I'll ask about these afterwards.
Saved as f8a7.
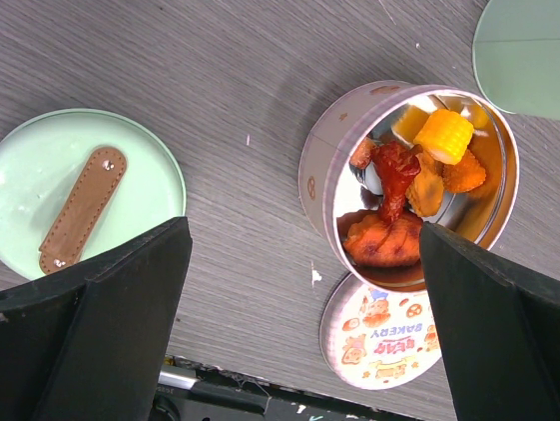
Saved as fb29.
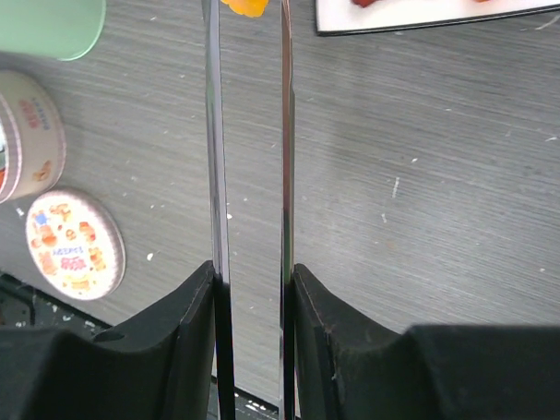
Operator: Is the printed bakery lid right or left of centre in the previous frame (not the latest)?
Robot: right
